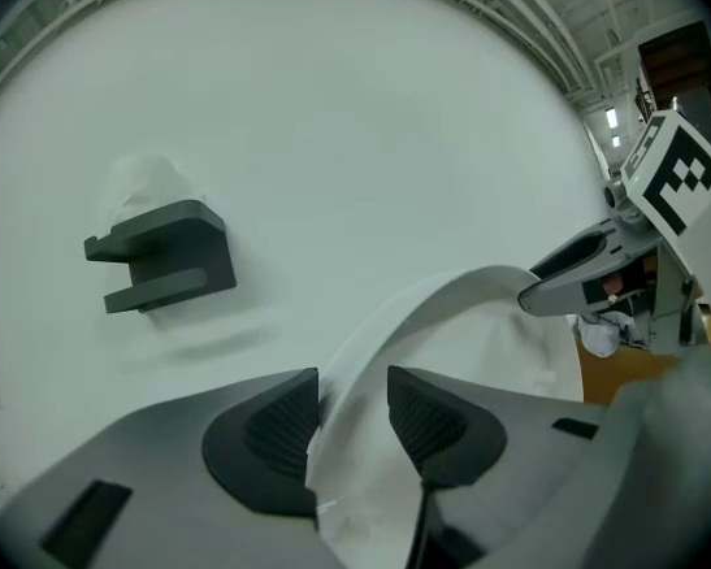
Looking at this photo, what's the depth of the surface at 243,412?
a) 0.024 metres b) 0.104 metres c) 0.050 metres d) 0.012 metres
c
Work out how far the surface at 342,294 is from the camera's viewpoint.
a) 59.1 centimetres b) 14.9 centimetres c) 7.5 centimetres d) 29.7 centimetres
d
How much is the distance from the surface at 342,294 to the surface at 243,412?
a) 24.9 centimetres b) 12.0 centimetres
a
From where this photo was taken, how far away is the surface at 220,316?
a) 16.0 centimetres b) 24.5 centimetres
b
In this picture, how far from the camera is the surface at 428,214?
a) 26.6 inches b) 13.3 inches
b
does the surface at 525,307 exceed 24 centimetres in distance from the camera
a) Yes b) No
b
